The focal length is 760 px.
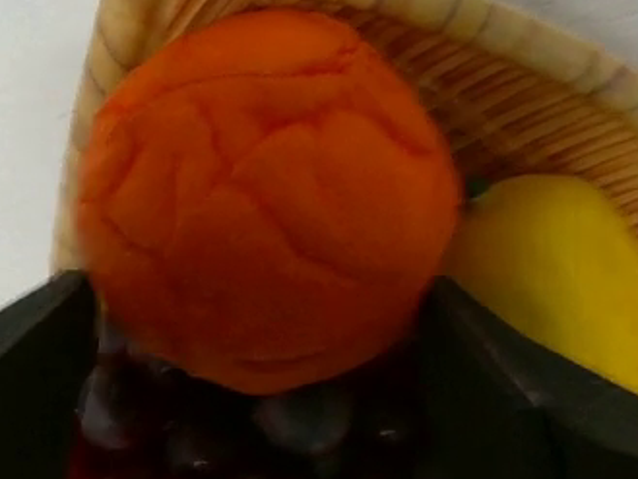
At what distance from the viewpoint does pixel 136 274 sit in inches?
4.97

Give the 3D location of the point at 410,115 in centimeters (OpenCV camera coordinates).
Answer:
(1.5, -2.0, 12.3)

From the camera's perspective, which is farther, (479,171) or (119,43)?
(479,171)

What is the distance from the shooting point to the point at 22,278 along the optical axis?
0.241 metres

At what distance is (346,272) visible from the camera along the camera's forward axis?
12.3cm

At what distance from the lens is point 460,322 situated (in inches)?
4.59

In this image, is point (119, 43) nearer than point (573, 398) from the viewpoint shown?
No

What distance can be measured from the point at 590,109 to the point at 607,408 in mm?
78

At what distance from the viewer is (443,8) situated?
0.131 metres

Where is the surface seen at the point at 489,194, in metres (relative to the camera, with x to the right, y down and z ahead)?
(0.034, -0.009, 0.155)

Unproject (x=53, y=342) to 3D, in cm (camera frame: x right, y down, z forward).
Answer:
(-4.3, 1.7, 12.2)

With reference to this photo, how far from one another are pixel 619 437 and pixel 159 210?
76 mm

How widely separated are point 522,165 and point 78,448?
0.390ft

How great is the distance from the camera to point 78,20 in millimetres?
182

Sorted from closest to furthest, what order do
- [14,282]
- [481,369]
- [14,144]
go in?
[481,369] < [14,144] < [14,282]

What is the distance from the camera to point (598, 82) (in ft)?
0.461

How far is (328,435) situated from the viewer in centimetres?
16.4

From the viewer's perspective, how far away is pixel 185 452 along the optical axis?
6.53 inches

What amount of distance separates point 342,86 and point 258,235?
2.7 cm

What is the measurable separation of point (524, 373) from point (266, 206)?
0.046 metres

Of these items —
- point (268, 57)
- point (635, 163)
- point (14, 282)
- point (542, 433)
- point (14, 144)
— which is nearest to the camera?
point (542, 433)

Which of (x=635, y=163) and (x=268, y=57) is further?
(x=635, y=163)

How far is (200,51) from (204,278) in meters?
0.037
